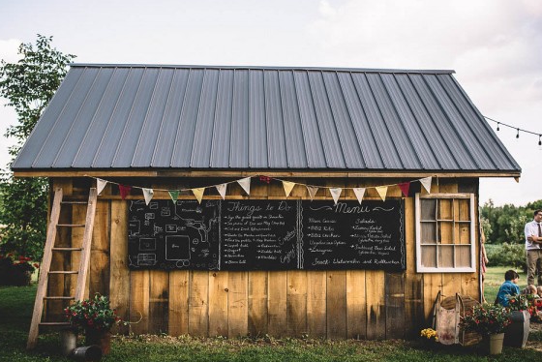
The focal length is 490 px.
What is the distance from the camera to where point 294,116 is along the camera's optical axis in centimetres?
980

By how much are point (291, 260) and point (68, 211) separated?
13.0ft

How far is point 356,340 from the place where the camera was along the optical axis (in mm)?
8490

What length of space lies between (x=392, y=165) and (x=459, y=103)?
318cm

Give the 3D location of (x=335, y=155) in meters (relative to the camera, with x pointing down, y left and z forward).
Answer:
(-0.45, -1.12, 8.58)

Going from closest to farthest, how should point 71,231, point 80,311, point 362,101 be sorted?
point 80,311, point 71,231, point 362,101

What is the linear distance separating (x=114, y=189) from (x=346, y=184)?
403 centimetres

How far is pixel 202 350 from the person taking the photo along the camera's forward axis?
7.66m

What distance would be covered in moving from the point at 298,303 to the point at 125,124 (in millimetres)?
4563

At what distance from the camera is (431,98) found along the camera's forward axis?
10.6m

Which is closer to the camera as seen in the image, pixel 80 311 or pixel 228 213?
pixel 80 311

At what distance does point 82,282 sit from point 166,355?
5.80 feet

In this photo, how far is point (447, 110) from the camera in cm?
1020

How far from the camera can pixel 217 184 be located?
8556 millimetres

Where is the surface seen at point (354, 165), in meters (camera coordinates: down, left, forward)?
(-0.25, -1.41, 8.32)

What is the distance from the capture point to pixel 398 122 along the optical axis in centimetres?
972

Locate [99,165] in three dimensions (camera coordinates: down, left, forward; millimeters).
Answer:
(-248, 2832, 8101)

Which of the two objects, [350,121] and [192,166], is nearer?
[192,166]

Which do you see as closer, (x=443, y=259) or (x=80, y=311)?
(x=80, y=311)

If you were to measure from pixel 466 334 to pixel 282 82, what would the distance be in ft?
20.5

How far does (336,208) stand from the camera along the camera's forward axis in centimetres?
869

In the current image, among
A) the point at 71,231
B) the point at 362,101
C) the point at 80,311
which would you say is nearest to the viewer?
the point at 80,311

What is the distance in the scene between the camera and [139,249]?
8384 mm
